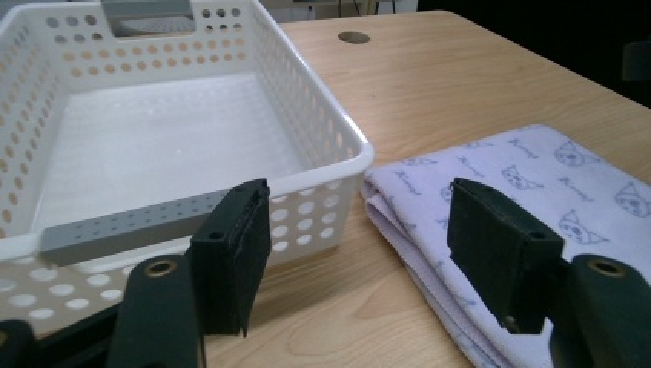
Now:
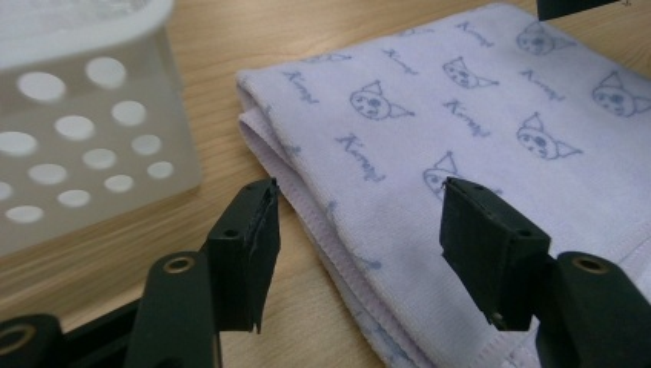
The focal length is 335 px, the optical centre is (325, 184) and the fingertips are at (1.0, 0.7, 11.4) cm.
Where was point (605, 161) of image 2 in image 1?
[626, 248]
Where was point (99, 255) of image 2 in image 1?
[281, 284]
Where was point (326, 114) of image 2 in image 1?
[427, 203]
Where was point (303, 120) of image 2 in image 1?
[413, 206]
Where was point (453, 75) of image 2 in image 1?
[510, 179]
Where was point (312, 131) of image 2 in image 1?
[420, 214]
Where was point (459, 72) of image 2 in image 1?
[514, 177]
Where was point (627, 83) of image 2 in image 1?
[640, 192]
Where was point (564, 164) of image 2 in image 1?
[595, 248]
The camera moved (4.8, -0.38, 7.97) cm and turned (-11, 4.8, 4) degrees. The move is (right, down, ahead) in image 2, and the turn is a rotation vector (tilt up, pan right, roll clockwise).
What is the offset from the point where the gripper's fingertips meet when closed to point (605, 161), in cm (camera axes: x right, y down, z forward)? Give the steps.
Same point in image 1: (626, 248)
Lens distortion: small
With the camera's turn undone = (626, 248) rotated by (11, -4.8, -4) degrees = (577, 162)
Parallax in x = 577 − 605 = -28 px
Pixels from centre = 577 − 325 = 252 px
Depth = (focal length × move right − pixels from centre × move ahead) / parallax = (335 × 4.8 − 252 × 7.97) / (-28) = (1608 − 2008.44) / (-28) = -400.44 / (-28) = 14.3 cm
Right of the camera = (x − centre x) × depth / focal length = (605 − 325) × 14.3 / 335 = 12.0 cm
Down from the camera = (y − centre y) × depth / focal length = (161 − 184) × 14.3 / 335 = -1.0 cm
Offset = (right, down, depth) − fingertips = (12.0, -1.0, 14.3) − (1.0, 0.7, 11.4) = (11.0, -1.7, 2.9) cm
Would closing now pinch that exact spot? no
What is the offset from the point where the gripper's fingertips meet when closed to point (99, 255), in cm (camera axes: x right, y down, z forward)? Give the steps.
Same point in image 1: (281, 284)
Lens distortion: small
With the camera's turn undone = (281, 284) rotated by (11, -4.8, -4) degrees = (259, 222)
Parallax in x = 259 − 99 = 160 px
Pixels from centre = 259 − 325 = -66 px
Depth = (focal length × move right − pixels from centre × move ahead) / parallax = (335 × 4.8 − (-66) × 7.97) / 160 = (1608 − (-526.02)) / 160 = 2134.02 / 160 = 13.3 cm
Right of the camera ≈ -9.1 cm
Down from the camera ≈ 2.9 cm
Offset = (right, down, depth) − fingertips = (-9.1, 2.9, 13.3) − (1.0, 0.7, 11.4) = (-10.1, 2.2, 1.9) cm
Would closing now pinch that exact spot? no
